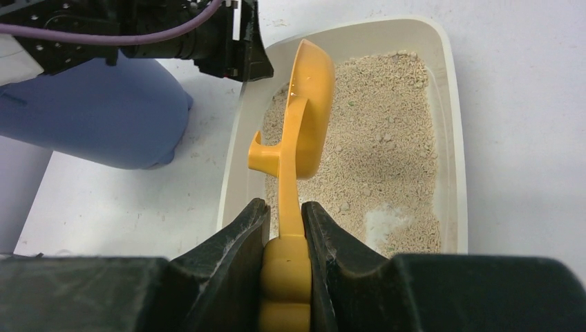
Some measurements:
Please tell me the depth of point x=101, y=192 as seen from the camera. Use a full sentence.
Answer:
The picture puts point x=101, y=192 at a depth of 61.4 cm.
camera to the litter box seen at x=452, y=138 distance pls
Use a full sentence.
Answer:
In camera coordinates, the litter box seen at x=452, y=138 has a depth of 31.4 cm.
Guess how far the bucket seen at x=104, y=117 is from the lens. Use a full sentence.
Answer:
Seen from the camera, the bucket seen at x=104, y=117 lies at a depth of 37.6 cm.
